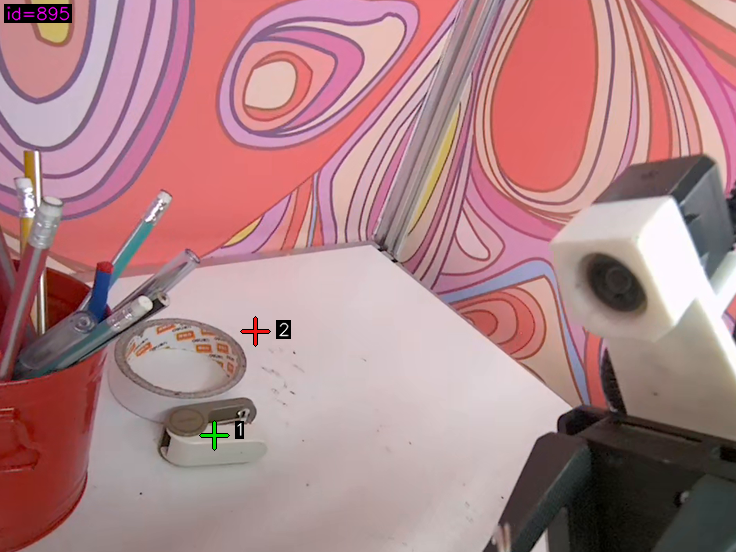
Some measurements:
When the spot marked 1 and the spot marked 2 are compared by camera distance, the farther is the spot marked 2.
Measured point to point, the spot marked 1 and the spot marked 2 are 6 inches apart.
